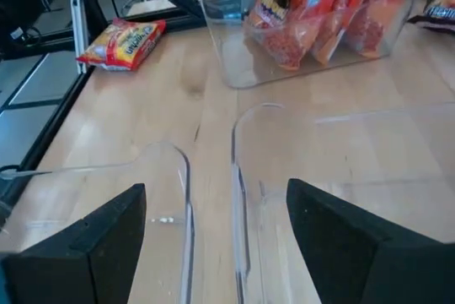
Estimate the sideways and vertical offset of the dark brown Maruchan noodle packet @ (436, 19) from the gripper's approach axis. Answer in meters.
right 0.300 m and up 0.091 m
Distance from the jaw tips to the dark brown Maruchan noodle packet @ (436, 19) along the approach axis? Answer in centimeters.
28.0 cm
